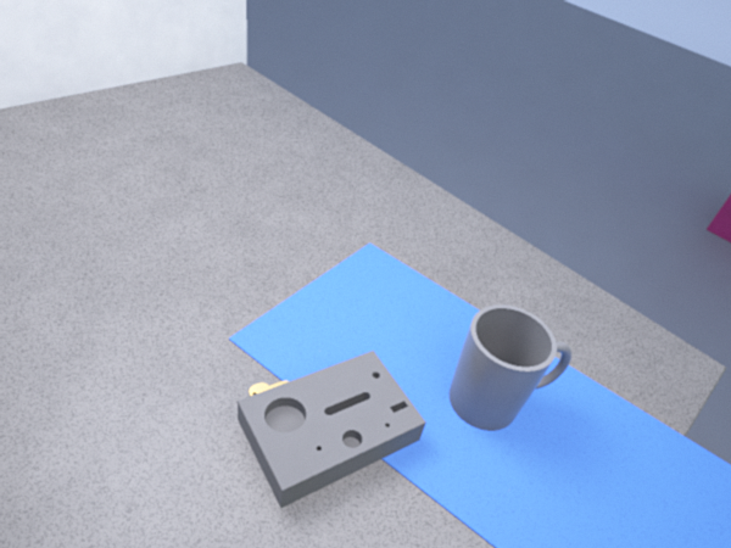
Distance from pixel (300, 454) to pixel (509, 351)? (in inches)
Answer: around 9.0 inches
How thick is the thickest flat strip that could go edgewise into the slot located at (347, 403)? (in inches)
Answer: around 0.3 inches
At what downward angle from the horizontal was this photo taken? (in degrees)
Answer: around 41 deg
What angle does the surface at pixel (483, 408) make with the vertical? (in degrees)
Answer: around 3 deg
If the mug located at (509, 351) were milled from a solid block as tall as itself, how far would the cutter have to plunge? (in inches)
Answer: around 3.7 inches
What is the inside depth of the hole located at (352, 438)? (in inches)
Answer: around 0.5 inches
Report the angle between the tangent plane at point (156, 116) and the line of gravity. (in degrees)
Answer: around 90 deg
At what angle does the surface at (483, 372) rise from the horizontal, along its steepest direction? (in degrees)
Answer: around 89 deg
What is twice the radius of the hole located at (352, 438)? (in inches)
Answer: around 0.7 inches
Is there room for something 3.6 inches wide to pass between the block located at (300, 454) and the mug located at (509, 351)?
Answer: no
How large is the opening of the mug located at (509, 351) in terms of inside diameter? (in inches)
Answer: around 2.8 inches
